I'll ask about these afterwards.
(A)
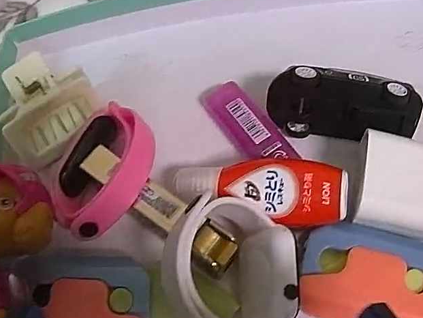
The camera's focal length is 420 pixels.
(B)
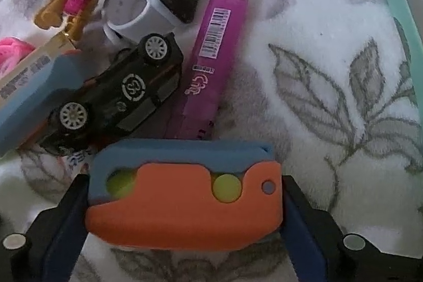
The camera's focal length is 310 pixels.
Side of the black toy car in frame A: right.
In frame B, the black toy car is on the left.
